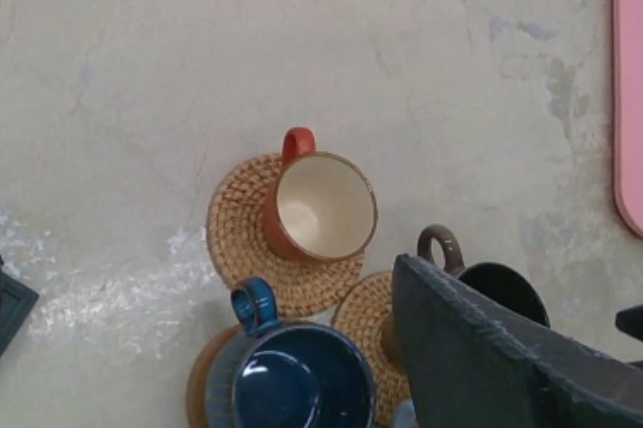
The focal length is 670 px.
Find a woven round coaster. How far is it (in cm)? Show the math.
Location: (368, 305)
Edge pixels: (359, 282), (382, 427)
Size in the image = sqrt((382 - 359)^2 + (427 - 282)^2) = 147 px
Actual size: about 8.8 cm
Depth = focal length * actual size / size in the image = 670 * 8.8 / 147 = 40.1 cm
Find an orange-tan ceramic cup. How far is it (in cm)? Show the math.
Location: (318, 207)
Edge pixels: (305, 261), (338, 156)
Size in the image = sqrt((338 - 305)^2 + (261 - 156)^2) = 110 px
Actual size: about 6.6 cm
Depth = focal length * actual size / size in the image = 670 * 6.6 / 110 = 40.2 cm
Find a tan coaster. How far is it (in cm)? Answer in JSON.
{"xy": [196, 382], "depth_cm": 38.1}
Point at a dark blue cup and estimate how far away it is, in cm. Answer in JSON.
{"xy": [287, 384], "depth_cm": 38.7}
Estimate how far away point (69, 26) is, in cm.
43.9
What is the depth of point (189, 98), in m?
0.447
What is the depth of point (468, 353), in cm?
10.3
